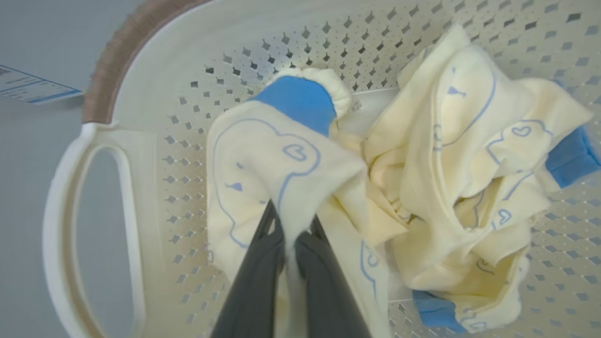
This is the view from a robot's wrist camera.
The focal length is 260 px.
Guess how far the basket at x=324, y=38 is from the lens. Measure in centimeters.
14.9

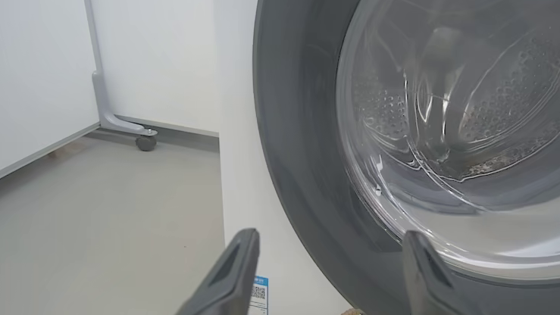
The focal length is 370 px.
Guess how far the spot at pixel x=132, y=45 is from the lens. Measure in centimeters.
109.5

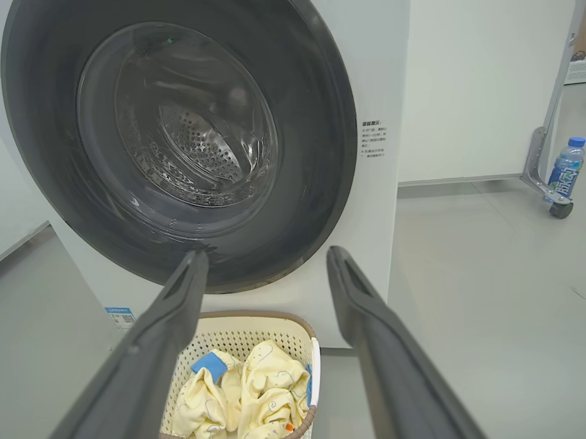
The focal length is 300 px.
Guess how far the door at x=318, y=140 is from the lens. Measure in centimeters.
34.7

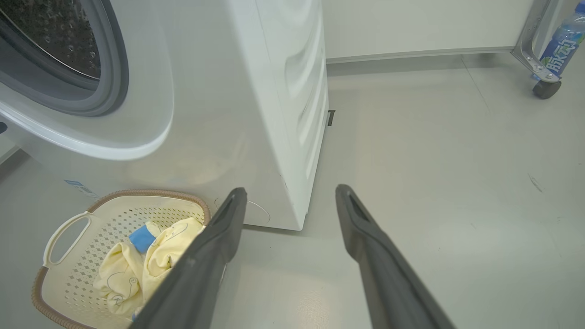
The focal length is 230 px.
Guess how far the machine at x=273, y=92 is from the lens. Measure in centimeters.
25.9

